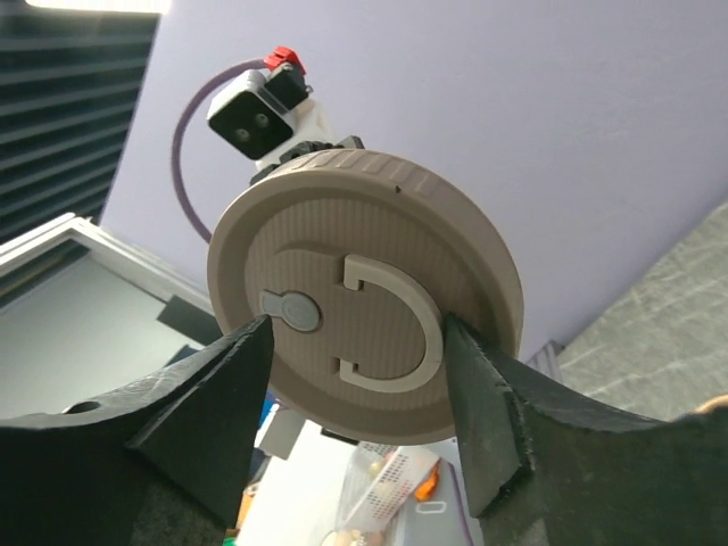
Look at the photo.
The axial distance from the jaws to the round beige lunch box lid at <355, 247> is 1.4 cm.
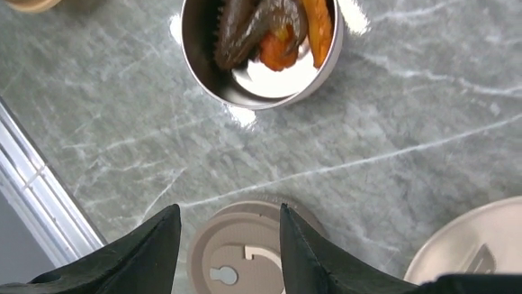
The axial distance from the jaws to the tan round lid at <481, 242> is 5.3 cm.
